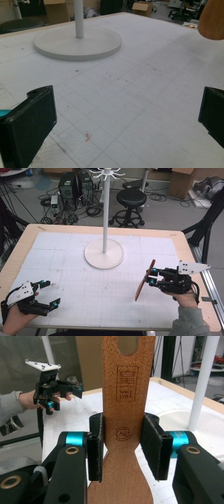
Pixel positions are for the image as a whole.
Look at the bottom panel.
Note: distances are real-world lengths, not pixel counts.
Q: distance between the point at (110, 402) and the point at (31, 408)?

478 mm

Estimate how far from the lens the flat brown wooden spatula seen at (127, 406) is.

87 mm

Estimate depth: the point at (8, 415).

458 mm

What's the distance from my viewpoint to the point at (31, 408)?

485 mm

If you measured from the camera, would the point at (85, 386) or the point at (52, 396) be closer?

the point at (52, 396)

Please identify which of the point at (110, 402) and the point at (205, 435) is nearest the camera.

the point at (110, 402)

